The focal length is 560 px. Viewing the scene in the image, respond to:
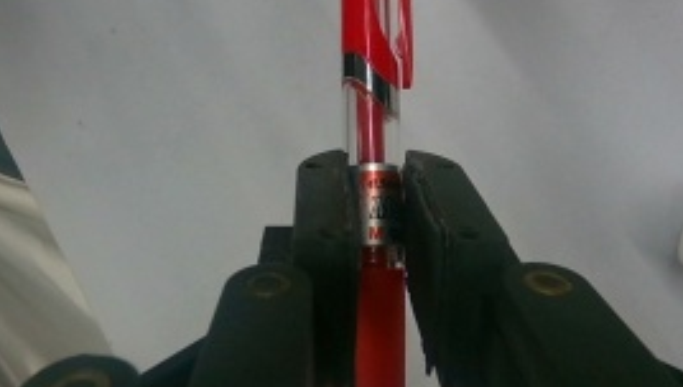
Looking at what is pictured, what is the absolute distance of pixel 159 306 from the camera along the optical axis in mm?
221

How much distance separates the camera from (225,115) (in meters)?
0.21

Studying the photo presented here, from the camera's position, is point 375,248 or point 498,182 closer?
point 375,248

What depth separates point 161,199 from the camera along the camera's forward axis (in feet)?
0.72

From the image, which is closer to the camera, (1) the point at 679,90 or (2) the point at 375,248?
(2) the point at 375,248

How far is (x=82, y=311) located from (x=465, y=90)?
0.656 ft

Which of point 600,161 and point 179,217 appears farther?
point 179,217

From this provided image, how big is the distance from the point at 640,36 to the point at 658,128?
0.03m

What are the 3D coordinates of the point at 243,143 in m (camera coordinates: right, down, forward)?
(-0.037, -0.019, 0.209)

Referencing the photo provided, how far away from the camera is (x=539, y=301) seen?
6.6 centimetres

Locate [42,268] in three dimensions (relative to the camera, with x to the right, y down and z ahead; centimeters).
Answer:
(-14.6, 3.7, 26.8)

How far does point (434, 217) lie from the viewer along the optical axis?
8.0 cm

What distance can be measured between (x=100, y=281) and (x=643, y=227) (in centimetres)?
20.2

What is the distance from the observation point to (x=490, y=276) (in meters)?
0.07

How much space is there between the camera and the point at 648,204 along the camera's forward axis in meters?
0.17

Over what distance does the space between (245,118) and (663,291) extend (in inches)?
5.95

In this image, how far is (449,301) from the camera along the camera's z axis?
2.92 inches

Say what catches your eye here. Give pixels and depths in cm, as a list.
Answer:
- red pen (373, 1): 8.9 cm
- white counter (169, 115): 21.8 cm
